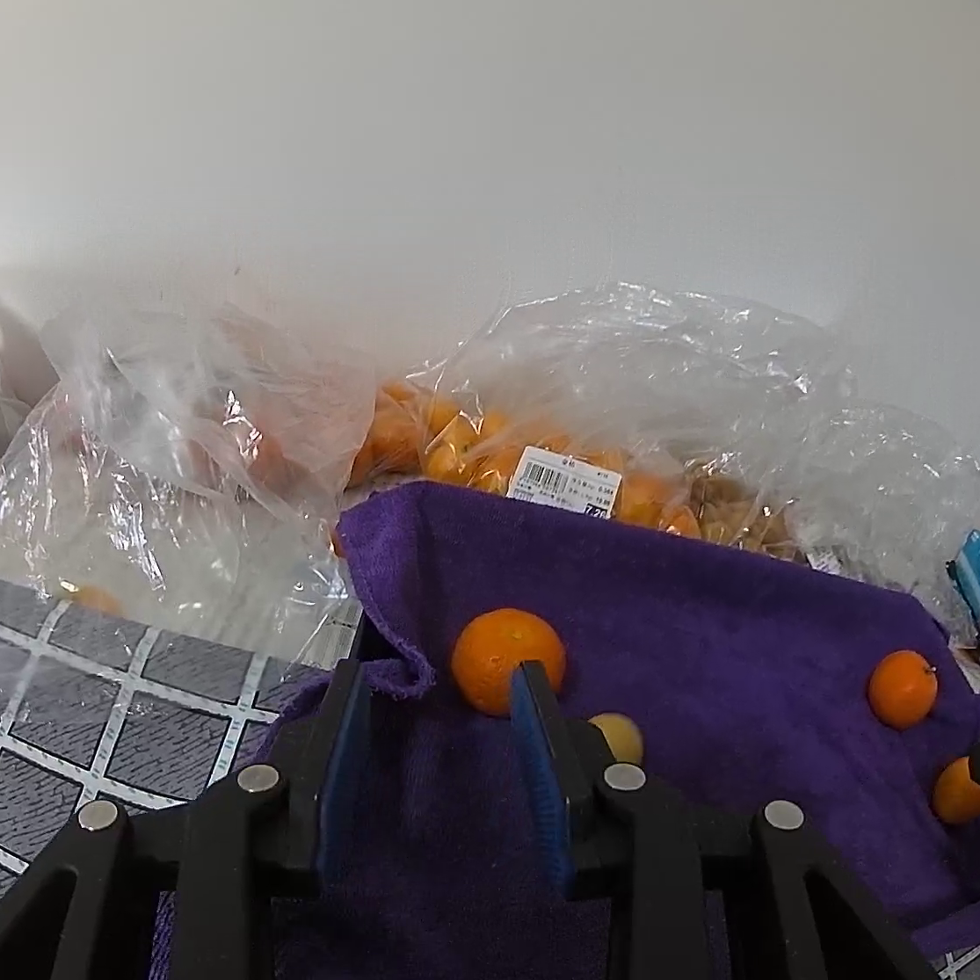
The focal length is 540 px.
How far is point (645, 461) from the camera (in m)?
0.31
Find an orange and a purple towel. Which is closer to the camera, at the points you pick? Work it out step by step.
Orange: pixel (494, 643), depth ≈ 17.8 cm
Purple towel: pixel (738, 659), depth ≈ 22.8 cm
Compare the depths: 17.8 < 22.8
Closer to the camera: orange
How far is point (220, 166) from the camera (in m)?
0.30
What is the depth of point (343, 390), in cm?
28.6
